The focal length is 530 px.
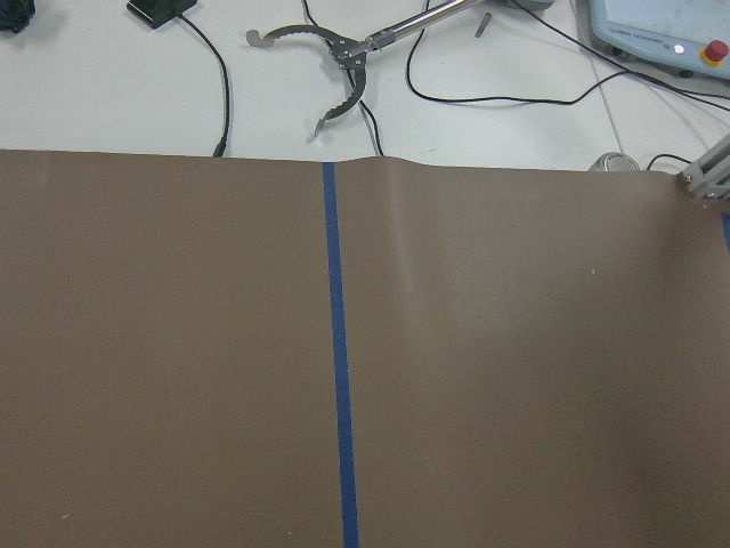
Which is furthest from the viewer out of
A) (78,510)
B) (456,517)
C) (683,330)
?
(683,330)

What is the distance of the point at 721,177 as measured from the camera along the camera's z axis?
0.508 metres

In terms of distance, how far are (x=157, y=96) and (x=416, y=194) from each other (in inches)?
13.36

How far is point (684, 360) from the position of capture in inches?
18.22

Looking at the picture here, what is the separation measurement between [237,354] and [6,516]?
0.172 metres

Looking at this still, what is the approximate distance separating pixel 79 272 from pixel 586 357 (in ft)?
1.354

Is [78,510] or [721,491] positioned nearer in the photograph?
[78,510]

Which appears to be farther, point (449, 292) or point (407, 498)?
point (449, 292)

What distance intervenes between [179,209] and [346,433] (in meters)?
0.225

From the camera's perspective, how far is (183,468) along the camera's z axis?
357mm

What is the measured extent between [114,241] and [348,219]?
7.44 inches

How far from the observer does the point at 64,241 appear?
1.340 ft

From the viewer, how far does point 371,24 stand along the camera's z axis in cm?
71.7

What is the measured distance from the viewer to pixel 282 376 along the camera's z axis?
15.57 inches

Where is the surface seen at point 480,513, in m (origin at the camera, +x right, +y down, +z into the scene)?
(0.083, 0.170, 0.380)

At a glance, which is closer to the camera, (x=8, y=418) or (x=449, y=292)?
(x=8, y=418)

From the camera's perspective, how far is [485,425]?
16.06 inches

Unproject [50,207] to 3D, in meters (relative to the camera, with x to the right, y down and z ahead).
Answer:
(-0.248, -0.055, 0.418)

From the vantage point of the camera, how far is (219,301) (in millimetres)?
411

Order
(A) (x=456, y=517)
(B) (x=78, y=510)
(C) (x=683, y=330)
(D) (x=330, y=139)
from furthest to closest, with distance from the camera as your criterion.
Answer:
1. (D) (x=330, y=139)
2. (C) (x=683, y=330)
3. (A) (x=456, y=517)
4. (B) (x=78, y=510)

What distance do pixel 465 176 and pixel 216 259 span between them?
243 millimetres

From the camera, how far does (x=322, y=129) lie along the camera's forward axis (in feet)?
2.070

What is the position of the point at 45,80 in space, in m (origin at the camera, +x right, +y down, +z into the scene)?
(-0.360, -0.220, 0.592)
